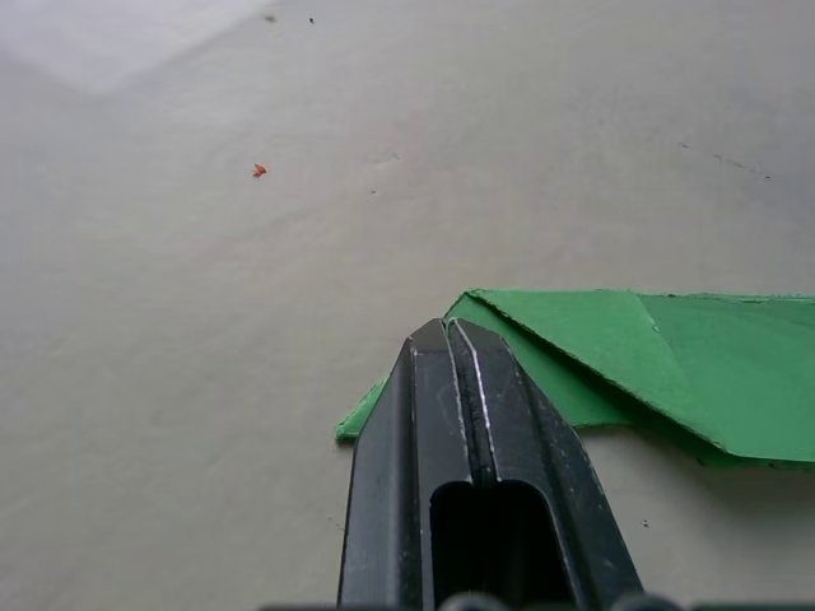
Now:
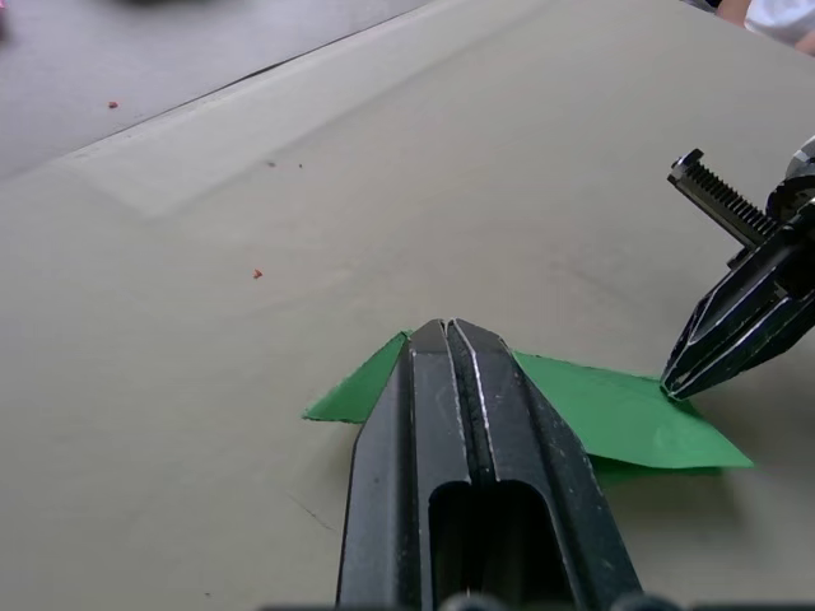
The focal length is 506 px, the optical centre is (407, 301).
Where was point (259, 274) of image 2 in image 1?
[261, 170]
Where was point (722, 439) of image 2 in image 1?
out of view
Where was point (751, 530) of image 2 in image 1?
out of view
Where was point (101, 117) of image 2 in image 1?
out of view
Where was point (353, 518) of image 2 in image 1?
on the gripper
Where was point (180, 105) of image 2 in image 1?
out of view
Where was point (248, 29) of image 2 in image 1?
out of view
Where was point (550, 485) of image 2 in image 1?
on the gripper
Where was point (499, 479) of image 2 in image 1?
on the gripper
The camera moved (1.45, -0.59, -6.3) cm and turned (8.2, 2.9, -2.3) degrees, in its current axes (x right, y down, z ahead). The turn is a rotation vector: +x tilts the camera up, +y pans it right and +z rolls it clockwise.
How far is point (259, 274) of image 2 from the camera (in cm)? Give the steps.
In image 1: (261, 170)
Lens distortion: small
Without the rotation = (261, 170) rotated by (-8.2, -2.9, 2.3) degrees = (241, 237)
Shift in y = 237 - 274 = -37 px
Pixels from centre = 237 - 301 = -64 px
Depth = (focal length * move down - pixels from centre * move ahead) / shift = (506 * (-0.59) - (-64) * (-6.3)) / (-37) = (-298.54 - 403.2) / (-37) = -701.74 / (-37) = 19.0 cm
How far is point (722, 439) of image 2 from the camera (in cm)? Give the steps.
In image 1: out of view, so can't triangulate
Depth by eye ~ 17.5 cm
